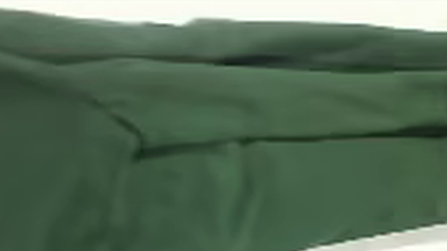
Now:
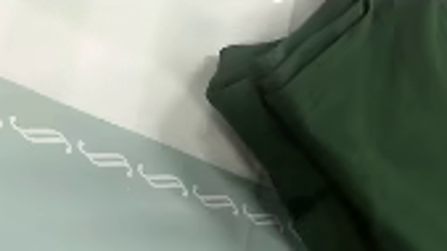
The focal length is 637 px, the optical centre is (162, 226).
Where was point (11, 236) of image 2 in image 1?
out of view
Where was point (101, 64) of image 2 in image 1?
out of view
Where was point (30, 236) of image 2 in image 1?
out of view
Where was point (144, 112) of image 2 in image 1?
out of view
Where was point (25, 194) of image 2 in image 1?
out of view
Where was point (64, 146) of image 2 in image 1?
out of view
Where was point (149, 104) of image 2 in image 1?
out of view
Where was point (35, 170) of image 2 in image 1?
out of view
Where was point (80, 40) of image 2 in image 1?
out of view
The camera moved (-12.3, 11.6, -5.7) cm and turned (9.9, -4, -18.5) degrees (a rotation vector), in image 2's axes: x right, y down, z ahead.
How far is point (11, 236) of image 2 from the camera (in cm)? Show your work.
Match in image 1: out of view, so can't triangulate
Depth by eye ≈ 28.7 cm
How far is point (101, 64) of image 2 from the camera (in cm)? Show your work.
Match in image 1: out of view, so can't triangulate
Depth by eye ≈ 31.4 cm
